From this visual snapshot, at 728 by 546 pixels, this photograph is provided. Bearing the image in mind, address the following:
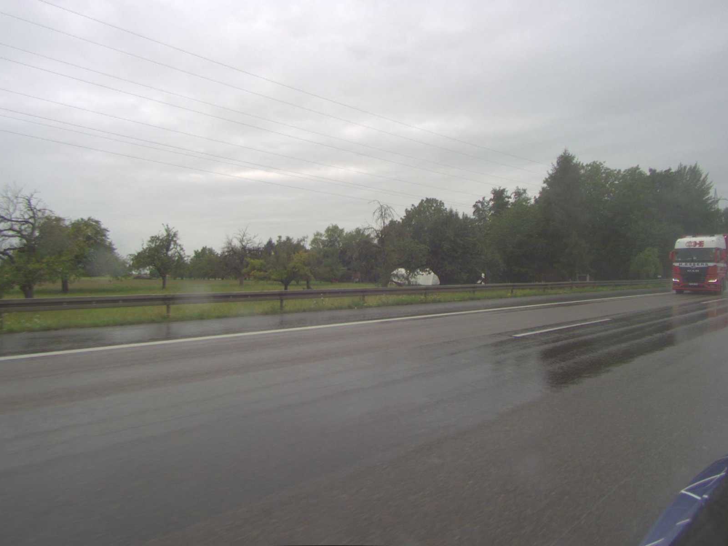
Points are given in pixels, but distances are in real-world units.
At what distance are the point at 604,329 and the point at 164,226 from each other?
48.2m

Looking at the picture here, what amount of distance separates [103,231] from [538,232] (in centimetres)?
5279

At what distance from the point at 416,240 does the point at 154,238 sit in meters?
29.1

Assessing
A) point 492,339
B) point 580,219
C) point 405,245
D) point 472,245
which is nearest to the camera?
point 492,339

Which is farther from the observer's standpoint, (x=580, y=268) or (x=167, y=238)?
(x=580, y=268)

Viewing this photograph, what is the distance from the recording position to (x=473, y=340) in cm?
946

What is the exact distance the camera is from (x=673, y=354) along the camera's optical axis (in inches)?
327

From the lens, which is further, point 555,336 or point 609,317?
point 609,317

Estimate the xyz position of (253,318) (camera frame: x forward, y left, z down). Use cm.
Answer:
(1318, 329, 129)

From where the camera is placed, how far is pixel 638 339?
9992 millimetres

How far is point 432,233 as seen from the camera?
48.6m

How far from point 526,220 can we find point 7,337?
177 feet

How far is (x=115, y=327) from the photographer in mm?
11246

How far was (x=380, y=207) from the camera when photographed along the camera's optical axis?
145ft

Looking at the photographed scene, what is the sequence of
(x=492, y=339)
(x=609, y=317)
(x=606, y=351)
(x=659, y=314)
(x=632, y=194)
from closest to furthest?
1. (x=606, y=351)
2. (x=492, y=339)
3. (x=609, y=317)
4. (x=659, y=314)
5. (x=632, y=194)

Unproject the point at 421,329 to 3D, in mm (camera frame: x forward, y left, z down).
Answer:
(11008, -1352, 1317)

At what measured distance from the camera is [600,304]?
19.8 metres

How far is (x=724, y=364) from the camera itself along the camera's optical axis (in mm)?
7472

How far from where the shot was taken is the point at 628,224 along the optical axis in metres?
64.7

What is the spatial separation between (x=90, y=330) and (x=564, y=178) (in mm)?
54821

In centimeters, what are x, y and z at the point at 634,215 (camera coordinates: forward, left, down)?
(6029, -3453, -711)

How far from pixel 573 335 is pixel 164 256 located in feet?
151
